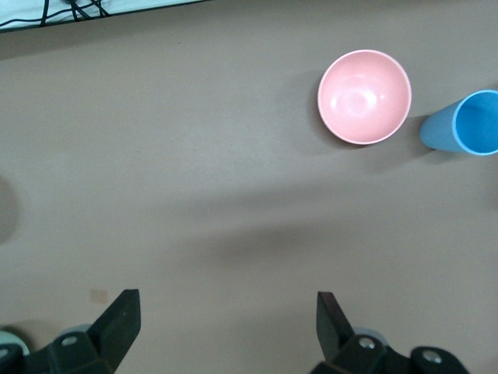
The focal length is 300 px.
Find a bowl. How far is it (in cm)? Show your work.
Position in the image: (366, 89)
Edge pixels: (317, 97), (411, 97)
Apparent size = 411 - 317 = 94 px
Actual size ~ 13.5 cm
Distance = focal length * actual size / apparent size = 300 * 13.5 / 94 = 43.1 cm
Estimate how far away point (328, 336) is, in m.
0.124
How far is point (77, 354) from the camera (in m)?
0.099
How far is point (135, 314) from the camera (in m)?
0.144
